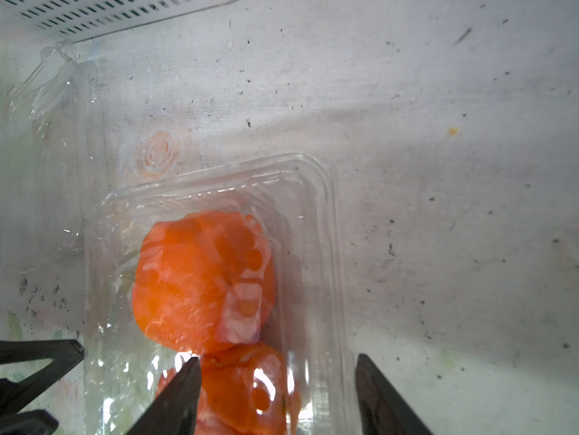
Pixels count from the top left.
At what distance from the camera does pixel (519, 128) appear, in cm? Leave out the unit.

13.5

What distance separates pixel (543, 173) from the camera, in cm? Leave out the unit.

13.0

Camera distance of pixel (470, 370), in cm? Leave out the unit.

12.9

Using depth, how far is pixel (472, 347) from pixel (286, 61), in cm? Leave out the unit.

20.0

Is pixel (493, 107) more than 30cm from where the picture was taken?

No

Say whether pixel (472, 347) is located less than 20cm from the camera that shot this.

Yes

